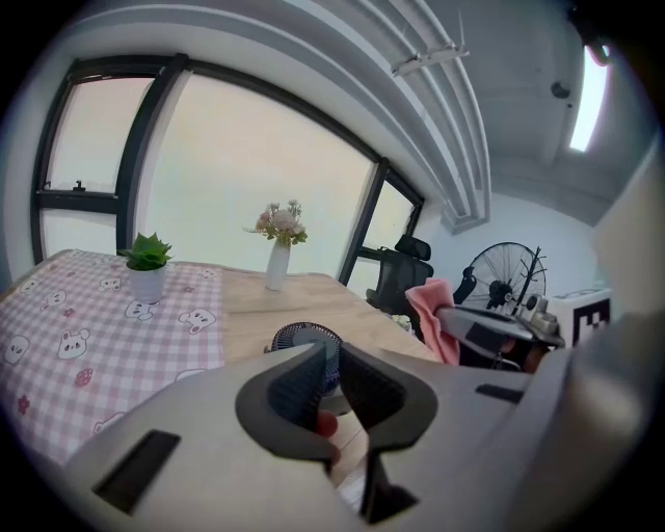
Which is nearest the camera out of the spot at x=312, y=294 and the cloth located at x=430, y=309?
cloth located at x=430, y=309
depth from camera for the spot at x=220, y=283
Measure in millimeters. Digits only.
490
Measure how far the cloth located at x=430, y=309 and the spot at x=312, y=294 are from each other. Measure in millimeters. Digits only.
533
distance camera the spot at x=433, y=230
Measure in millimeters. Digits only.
1736
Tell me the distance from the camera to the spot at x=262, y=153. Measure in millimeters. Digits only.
827
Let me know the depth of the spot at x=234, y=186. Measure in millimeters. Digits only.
829
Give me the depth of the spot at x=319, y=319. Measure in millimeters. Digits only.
498
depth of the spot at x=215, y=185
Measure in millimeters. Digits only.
767
